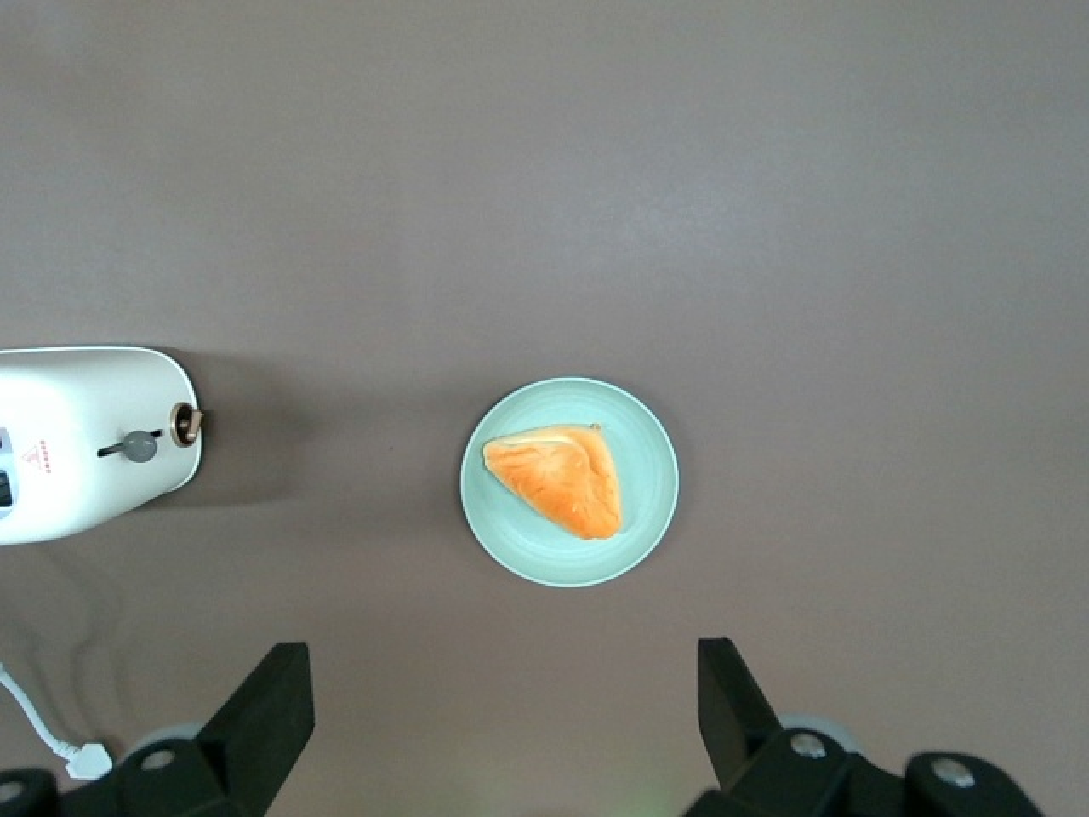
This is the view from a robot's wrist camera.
Query: How wide is the plate, so I know how far to open the claw?
A: 0.368m
B: 0.675m
C: 0.200m
D: 1.238m
Result: C
Query: Which is the far one, the button or the plate?
A: the plate
B: the button
Result: A
Query: distance from camera to the round knob?
A: 0.568m
B: 1.126m
C: 0.286m
D: 0.144m
Result: A
Query: need width of the pastry
A: 0.104m
B: 0.061m
C: 0.036m
Result: A
